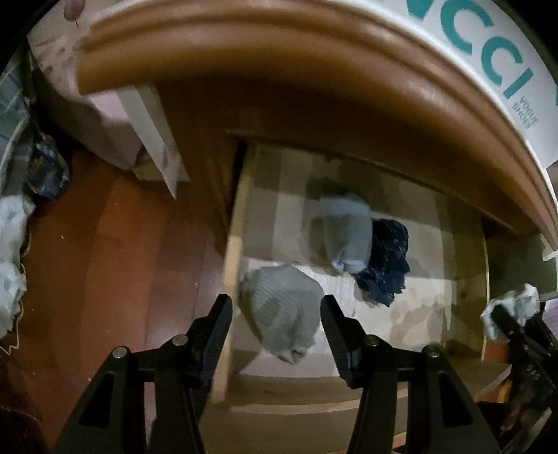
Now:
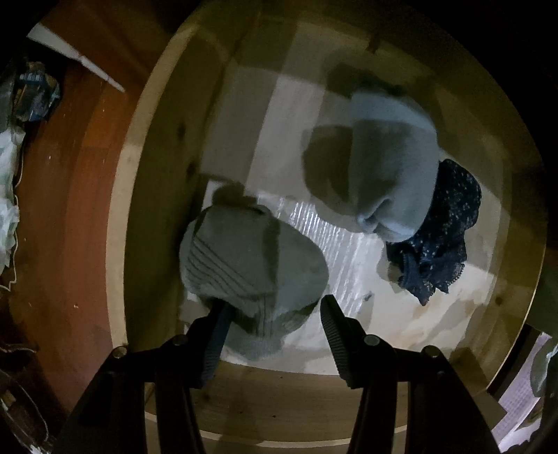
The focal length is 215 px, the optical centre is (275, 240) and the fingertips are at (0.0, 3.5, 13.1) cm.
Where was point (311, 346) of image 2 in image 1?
[327, 352]
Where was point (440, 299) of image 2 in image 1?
[407, 304]
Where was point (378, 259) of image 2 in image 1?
[353, 289]
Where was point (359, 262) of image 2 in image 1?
[342, 294]
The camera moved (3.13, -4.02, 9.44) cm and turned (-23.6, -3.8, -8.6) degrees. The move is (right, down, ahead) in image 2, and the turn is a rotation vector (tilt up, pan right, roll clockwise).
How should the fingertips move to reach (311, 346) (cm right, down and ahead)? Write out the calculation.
Same point in image 1: (327, 352)
Lens distortion: too large to triangulate
Depth by eye ≈ 14.7 cm
Right of the camera ≈ 2.7 cm
Down from the camera ≈ 8.0 cm
Offset = (right, down, depth) - fingertips = (2.7, 8.0, 14.7) - (0.0, 3.5, 13.1) = (2.7, 4.5, 1.6) cm
Is that point where the fingertips would close? no
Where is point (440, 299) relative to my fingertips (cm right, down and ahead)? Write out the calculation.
Same point in image 1: (407, 304)
Lens distortion: too large to triangulate
Depth by eye ≈ 15.0 cm
Right of the camera ≈ 15.2 cm
Down from the camera ≈ 5.4 cm
Offset = (right, down, depth) - fingertips = (15.2, 5.4, 15.0) - (0.0, 3.5, 13.1) = (15.2, 1.9, 1.9) cm
Is that point where the fingertips would close? no
